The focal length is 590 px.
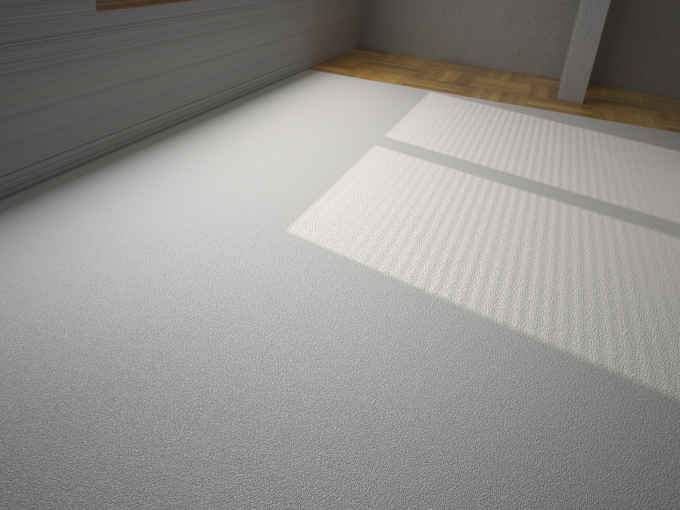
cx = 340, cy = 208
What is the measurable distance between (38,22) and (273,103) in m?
1.80

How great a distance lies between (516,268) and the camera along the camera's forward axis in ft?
7.23

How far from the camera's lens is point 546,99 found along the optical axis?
4811 mm

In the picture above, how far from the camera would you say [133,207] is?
2.37 metres

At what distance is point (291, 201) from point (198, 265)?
65 cm

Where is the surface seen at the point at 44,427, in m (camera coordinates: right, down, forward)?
(-0.67, 0.50, 1.34)

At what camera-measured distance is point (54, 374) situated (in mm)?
1491

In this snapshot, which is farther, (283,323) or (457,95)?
(457,95)

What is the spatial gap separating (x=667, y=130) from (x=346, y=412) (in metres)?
3.81

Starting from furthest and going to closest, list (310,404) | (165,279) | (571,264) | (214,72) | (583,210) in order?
(214,72) > (583,210) > (571,264) > (165,279) > (310,404)

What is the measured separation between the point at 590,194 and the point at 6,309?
8.50 ft

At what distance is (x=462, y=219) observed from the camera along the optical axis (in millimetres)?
2554

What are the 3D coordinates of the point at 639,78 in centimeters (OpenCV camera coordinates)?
(276, -120, 541)

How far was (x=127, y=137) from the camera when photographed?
296cm

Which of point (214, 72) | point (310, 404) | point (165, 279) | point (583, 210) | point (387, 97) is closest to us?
point (310, 404)

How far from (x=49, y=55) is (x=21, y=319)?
47.5 inches

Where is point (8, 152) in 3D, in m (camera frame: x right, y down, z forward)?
(-1.30, -0.22, 2.30)

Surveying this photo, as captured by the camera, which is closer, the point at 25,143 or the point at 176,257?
the point at 176,257

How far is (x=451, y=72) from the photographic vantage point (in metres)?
5.45

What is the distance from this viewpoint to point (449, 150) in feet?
11.1

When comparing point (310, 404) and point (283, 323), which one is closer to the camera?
point (310, 404)

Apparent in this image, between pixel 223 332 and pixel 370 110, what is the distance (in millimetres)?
2583

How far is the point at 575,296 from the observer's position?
2061mm
